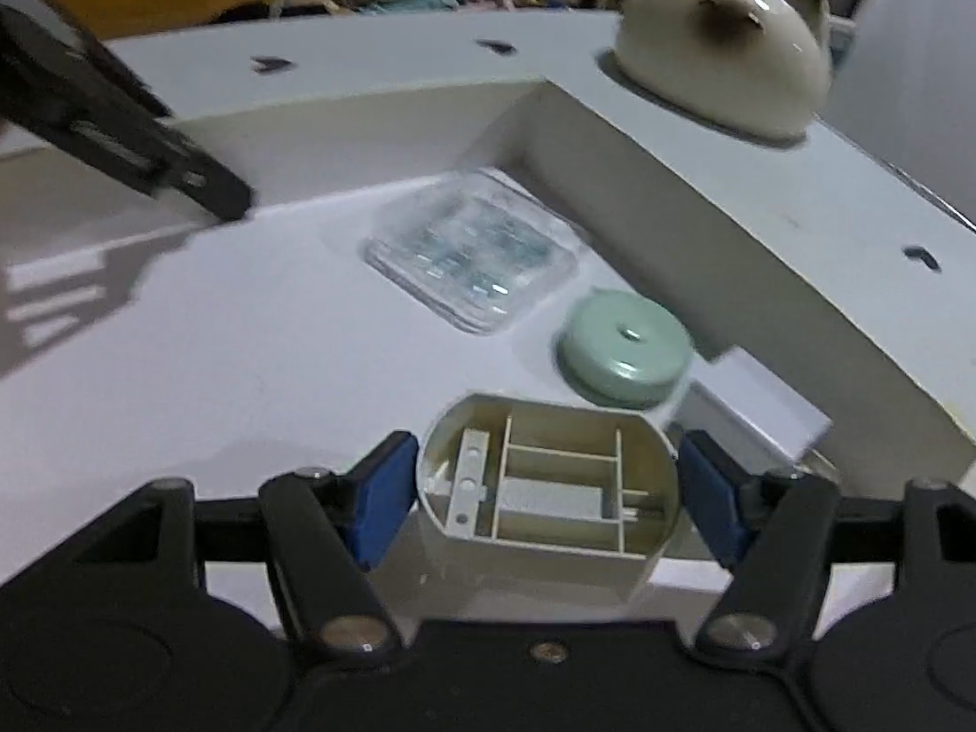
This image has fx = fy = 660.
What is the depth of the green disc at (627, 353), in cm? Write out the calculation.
True size ≈ 4.7 cm
Edges: (565, 319), (679, 382)
Size in pixels = √((679 − 565)² + (382 − 319)²) = 130 px
Distance = focal length × true size ÷ size in pixels = 660 × 4.7 ÷ 130 = 23.9 cm
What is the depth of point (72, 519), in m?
0.142
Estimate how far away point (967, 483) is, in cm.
23.9
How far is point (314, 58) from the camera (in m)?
0.411
